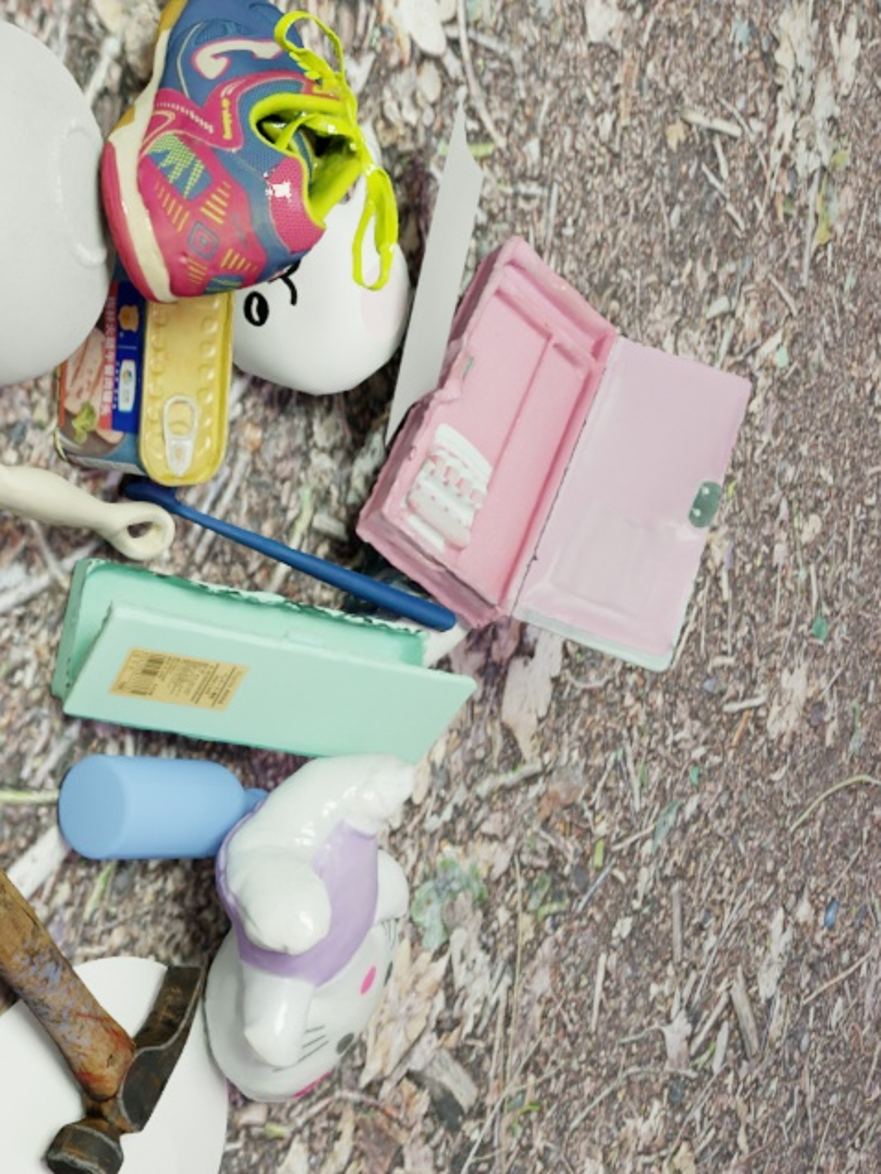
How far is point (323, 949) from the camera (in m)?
0.795
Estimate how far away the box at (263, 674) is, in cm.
77.1
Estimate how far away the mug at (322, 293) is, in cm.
80.3
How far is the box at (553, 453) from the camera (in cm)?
91.7
